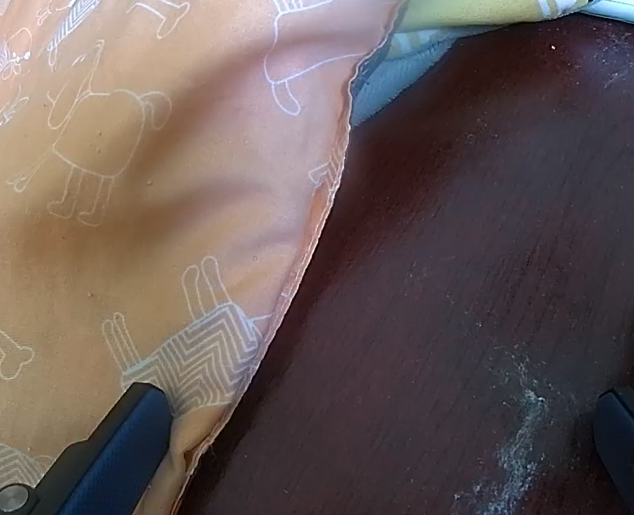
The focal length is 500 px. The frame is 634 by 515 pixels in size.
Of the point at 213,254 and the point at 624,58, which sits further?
the point at 624,58

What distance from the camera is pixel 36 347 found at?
0.120m

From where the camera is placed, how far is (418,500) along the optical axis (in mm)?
103

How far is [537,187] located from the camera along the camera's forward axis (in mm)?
150

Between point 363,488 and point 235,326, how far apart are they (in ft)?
0.157

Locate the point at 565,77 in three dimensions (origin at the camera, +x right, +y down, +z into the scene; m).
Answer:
(0.101, -0.075, 0.180)

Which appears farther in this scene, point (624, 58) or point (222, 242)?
point (624, 58)

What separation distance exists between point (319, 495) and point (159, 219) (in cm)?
7.7

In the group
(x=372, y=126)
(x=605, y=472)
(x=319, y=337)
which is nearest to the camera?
(x=605, y=472)

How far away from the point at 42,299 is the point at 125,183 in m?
0.040

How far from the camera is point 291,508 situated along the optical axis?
0.107m

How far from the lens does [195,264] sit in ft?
0.394

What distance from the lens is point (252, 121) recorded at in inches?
4.82

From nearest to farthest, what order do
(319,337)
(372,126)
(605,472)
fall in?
(605,472) < (319,337) < (372,126)

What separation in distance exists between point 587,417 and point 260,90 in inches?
4.56

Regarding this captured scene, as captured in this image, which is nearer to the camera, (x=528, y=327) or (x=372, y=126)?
(x=528, y=327)

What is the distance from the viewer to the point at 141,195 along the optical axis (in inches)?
4.89

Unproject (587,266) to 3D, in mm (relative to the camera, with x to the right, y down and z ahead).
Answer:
(78, 3, 131)

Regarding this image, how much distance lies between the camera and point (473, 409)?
114 millimetres

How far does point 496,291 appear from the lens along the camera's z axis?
13.1 centimetres

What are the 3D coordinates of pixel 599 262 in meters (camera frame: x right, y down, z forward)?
(0.082, 0.002, 0.131)

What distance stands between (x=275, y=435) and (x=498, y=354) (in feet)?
0.195
